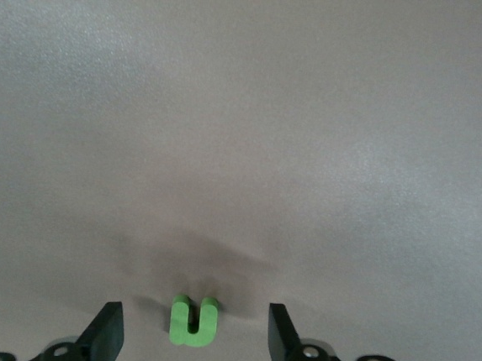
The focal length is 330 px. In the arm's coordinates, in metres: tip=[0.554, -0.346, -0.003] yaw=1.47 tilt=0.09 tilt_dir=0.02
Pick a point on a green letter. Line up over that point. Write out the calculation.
Green letter: at (194, 338)
Where the gripper would land: (195, 328)
Gap right in the picture ≈ 0.001 m
Gap up in the picture ≈ -0.005 m
Picture right, in the arm's axes = (cos(yaw), sin(yaw)) = (cos(1.47), sin(1.47)) = (0.101, 0.995)
Picture up, in the arm's axes = (-sin(yaw), cos(yaw)) = (-0.995, 0.101)
Move = gap right · picture right + gap up · picture up = 0.001 · (0.101, 0.995) + (-0.005) · (-0.995, 0.101) = (0.005, 0.000) m
New position = tip + move = (0.554, -0.346) + (0.005, 0.000) = (0.559, -0.346) m
Distance to move = √(0.005² + 0.000²) = 0.005 m
Lined up already (within 0.02 m)? 0.005 < 0.02, so yes
